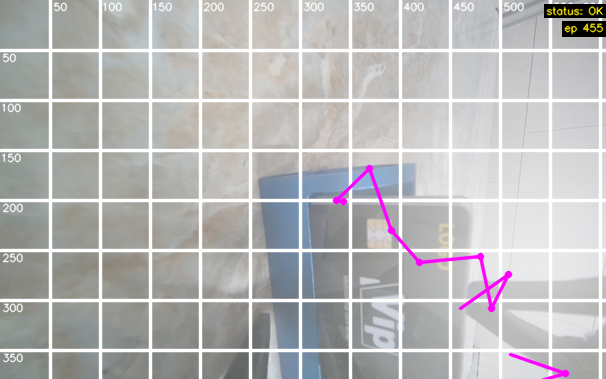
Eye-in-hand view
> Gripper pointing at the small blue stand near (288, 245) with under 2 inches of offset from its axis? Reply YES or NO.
YES
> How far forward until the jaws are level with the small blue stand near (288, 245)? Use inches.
0.3
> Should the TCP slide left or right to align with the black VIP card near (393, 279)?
right
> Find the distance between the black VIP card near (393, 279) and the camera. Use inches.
3.0
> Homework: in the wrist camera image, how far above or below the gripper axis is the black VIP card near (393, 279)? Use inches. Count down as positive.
-1.2
